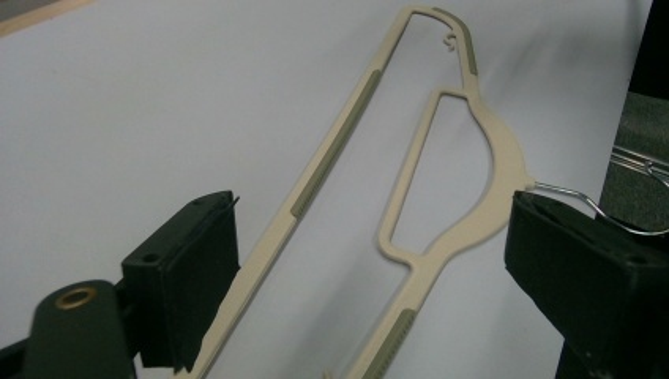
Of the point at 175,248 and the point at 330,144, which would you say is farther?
the point at 330,144

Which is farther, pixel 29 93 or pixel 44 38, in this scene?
pixel 44 38

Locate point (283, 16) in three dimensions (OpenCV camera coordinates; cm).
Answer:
(-5.2, -17.3, 34.1)

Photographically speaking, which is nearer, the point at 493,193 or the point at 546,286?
the point at 546,286

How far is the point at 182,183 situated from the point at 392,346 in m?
0.15

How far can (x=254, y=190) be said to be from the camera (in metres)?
0.20

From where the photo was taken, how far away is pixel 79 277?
0.561 feet

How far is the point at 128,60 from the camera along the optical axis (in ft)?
0.97

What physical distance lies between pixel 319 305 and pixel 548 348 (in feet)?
0.33

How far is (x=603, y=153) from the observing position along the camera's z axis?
217mm

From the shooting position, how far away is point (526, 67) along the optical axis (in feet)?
0.91

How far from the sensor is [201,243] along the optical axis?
76 mm

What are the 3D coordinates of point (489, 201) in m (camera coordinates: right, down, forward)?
(0.089, 0.007, 0.196)

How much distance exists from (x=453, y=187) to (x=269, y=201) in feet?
0.36

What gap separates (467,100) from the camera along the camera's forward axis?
0.25 metres

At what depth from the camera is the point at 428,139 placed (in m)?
0.23

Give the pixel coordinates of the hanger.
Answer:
(332, 158)

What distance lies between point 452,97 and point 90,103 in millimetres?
275
